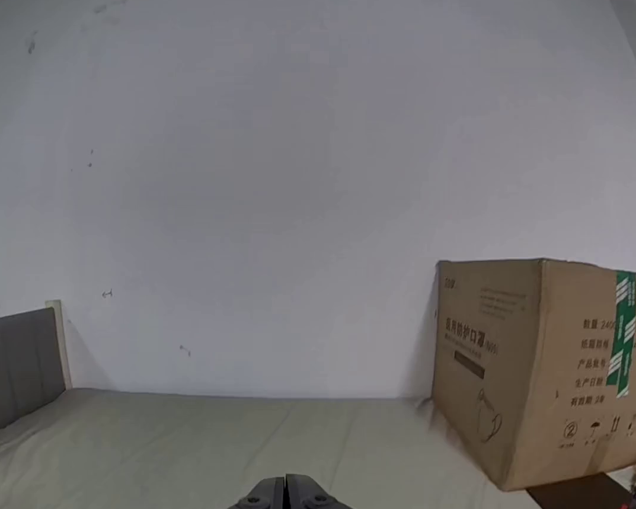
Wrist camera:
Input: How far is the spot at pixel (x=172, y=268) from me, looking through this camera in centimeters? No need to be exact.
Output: 115
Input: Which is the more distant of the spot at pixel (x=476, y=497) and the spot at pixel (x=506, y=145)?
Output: spot at pixel (x=506, y=145)
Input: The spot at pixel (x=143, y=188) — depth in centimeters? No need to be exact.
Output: 116
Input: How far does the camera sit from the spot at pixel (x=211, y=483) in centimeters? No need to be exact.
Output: 57
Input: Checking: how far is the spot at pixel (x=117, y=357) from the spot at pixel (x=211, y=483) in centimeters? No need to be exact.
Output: 81
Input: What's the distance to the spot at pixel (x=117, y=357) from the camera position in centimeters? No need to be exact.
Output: 113
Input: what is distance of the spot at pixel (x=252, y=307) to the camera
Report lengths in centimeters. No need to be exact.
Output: 114
